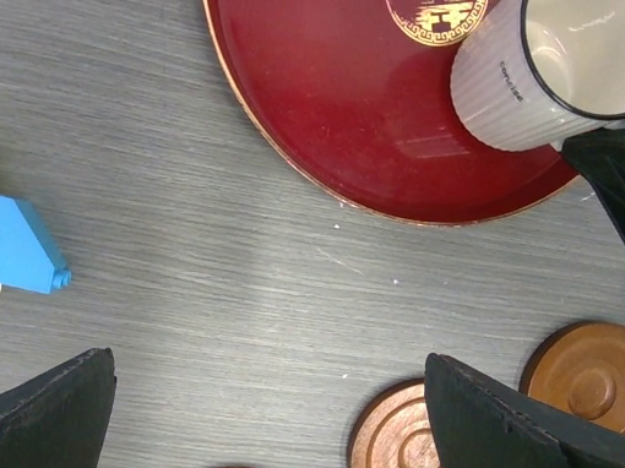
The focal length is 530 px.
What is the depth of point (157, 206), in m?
0.33
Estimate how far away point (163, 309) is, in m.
0.34
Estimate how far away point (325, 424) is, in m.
0.37
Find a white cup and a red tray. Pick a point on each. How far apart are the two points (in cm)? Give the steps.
White cup: at (568, 64), depth ≈ 30.8 cm
Red tray: at (340, 85), depth ≈ 33.5 cm
Difference across the image ≈ 13.1 cm
Depth difference = 33.5 - 30.8 = 2.7 cm
Total distance = √(difference across the image² + depth difference²) = √(13.1² + 2.7²) = 13.4 cm
